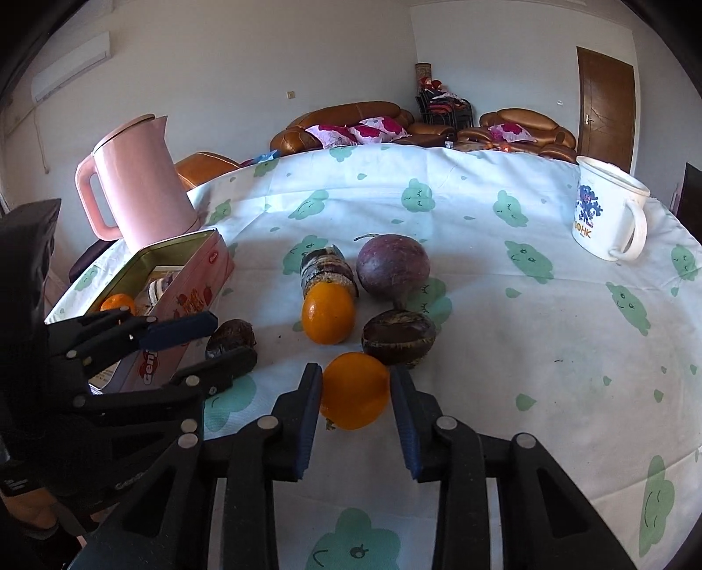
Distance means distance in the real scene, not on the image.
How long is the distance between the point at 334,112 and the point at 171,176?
280.2cm

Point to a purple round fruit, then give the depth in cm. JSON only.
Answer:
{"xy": [392, 265], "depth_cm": 17.0}

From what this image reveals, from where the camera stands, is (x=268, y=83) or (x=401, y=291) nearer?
(x=401, y=291)

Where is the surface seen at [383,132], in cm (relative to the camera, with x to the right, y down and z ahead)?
(30.8, -178.0, 240.9)

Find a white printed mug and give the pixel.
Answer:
(607, 210)

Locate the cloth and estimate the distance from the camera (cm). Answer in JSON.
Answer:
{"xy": [526, 333], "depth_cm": 15.5}

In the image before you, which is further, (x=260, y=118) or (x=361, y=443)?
(x=260, y=118)

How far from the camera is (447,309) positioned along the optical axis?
0.183 metres

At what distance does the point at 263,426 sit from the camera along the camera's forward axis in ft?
0.239

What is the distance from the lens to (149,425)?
0.249ft

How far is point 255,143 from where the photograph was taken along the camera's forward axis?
7.242 feet

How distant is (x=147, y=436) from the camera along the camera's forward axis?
71 millimetres

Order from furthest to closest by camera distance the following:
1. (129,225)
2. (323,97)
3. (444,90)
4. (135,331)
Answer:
(444,90) > (323,97) > (129,225) > (135,331)

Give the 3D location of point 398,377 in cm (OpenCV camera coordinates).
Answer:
(1.8, 3.1, 10.7)

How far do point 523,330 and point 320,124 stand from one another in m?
2.833

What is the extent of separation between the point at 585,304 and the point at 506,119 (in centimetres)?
378.0

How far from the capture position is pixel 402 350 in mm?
137

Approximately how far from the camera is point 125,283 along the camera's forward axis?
0.245 meters

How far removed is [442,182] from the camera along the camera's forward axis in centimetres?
31.8

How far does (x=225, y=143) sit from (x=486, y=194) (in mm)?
2582

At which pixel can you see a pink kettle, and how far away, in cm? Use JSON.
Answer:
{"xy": [140, 184], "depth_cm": 27.3}
